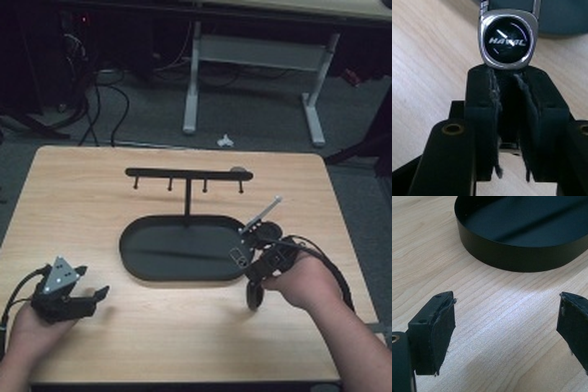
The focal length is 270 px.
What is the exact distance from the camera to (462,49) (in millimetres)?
197

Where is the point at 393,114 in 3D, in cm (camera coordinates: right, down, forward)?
(-7.3, 1.3, 20.4)

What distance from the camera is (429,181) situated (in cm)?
5.6

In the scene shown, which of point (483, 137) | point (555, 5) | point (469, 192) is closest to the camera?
point (469, 192)

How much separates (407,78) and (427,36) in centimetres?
3.5

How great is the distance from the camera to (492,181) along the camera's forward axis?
207 millimetres

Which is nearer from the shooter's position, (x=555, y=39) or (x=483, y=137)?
(x=483, y=137)

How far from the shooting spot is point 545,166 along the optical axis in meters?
0.082

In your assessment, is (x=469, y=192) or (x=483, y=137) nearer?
(x=469, y=192)

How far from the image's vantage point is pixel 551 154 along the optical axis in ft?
0.266

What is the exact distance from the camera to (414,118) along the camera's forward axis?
204 mm

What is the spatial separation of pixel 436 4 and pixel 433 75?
5.3 centimetres

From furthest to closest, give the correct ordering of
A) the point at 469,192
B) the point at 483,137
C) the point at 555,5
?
the point at 555,5 → the point at 483,137 → the point at 469,192

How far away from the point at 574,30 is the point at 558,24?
0.012 metres

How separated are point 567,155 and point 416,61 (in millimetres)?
155

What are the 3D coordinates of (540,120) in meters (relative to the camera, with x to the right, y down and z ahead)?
(0.014, 0.006, 0.078)

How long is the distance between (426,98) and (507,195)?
9.5cm

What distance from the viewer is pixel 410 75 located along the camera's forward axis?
0.658 ft

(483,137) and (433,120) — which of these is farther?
(433,120)

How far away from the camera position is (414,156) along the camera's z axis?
8.16 inches

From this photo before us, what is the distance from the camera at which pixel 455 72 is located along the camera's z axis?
0.199m

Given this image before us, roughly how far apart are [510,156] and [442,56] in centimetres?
9.0

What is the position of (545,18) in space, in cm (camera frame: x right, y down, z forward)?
(4.0, -5.8, 19.1)
